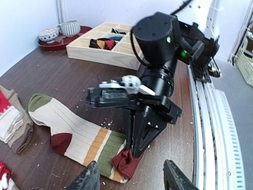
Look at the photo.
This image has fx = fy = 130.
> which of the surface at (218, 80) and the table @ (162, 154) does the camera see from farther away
The surface at (218, 80)
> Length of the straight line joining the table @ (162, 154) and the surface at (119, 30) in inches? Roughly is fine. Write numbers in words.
Twenty-two inches
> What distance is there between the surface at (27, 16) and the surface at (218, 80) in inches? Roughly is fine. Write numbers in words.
Thirty-five inches
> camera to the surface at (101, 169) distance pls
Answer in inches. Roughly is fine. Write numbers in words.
Eight inches
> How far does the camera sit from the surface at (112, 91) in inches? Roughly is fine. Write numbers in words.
Six inches
